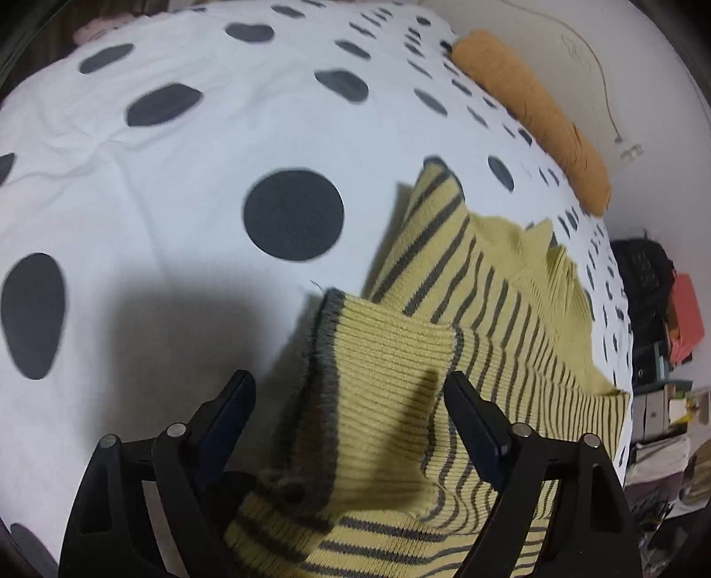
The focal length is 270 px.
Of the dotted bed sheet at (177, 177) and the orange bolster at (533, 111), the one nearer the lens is the dotted bed sheet.
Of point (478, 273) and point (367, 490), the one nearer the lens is point (367, 490).
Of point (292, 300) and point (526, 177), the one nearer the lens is point (292, 300).
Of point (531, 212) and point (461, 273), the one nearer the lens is point (461, 273).
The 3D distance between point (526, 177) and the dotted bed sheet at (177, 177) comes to 0.522 meters.
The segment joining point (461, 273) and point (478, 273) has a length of 0.024 meters.
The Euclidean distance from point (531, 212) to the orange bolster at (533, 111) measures 0.638 meters.
